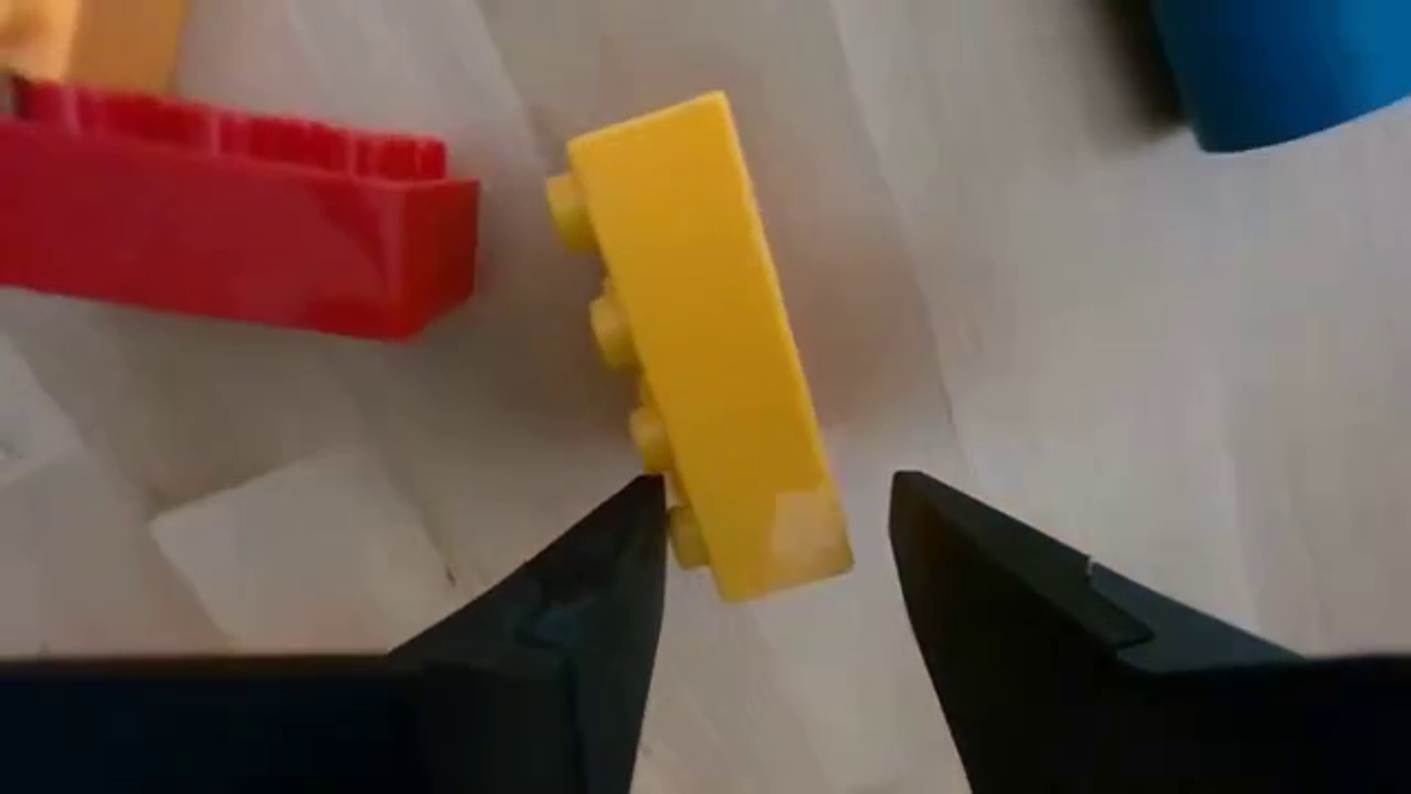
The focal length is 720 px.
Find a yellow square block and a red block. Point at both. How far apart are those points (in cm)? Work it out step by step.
Yellow square block: pixel (653, 199), depth ≈ 8.4 cm
Red block: pixel (188, 208), depth ≈ 8.3 cm
Offset in the image plane ≈ 5.4 cm
Depth offset = 8.4 - 8.3 = 0.1 cm
Total distance = sqrt(offset in the image plane^2 + depth offset^2) = sqrt(5.4^2 + 0.1^2) = 5.4 cm
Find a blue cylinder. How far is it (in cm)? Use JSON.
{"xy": [1286, 65], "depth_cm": 8.9}
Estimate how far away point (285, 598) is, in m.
0.133
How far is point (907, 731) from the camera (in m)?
0.148
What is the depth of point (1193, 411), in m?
0.128
